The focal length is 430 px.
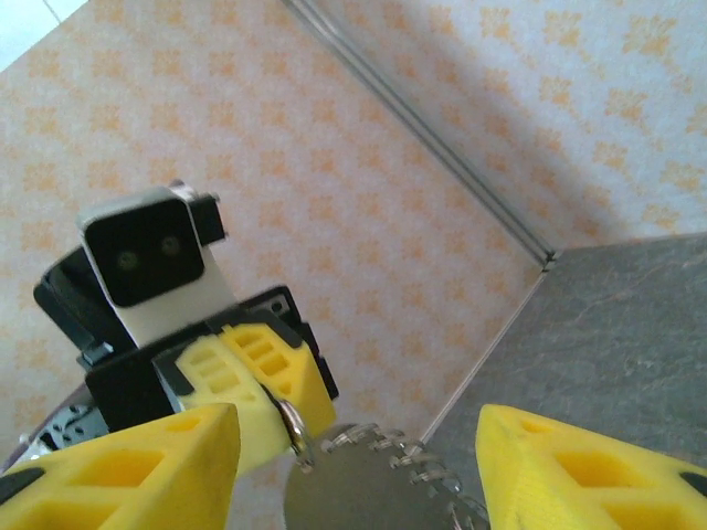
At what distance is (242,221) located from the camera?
2.572ft

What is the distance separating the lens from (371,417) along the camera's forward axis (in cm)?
83.3

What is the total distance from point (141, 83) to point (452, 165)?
1.947 feet

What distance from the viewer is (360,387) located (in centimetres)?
83.0

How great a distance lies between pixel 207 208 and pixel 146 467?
15.5 cm

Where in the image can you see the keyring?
[293,424]

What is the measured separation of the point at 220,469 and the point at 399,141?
2.753ft

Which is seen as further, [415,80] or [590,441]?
[415,80]

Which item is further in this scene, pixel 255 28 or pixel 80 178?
pixel 255 28

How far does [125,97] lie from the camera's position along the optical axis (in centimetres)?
74.0

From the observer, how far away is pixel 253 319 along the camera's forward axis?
198 millimetres

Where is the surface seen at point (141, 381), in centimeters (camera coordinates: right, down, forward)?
(-9.5, 5.3, 18.9)

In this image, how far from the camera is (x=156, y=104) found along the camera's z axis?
29.62 inches

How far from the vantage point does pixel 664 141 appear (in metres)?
0.544

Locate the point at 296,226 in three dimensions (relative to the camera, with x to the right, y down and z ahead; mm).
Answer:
(-115, -65, 809)

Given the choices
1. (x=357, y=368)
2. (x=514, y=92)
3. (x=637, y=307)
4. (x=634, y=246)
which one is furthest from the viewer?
(x=357, y=368)

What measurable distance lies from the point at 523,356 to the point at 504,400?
0.286ft

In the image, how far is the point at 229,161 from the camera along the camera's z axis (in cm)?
78.1
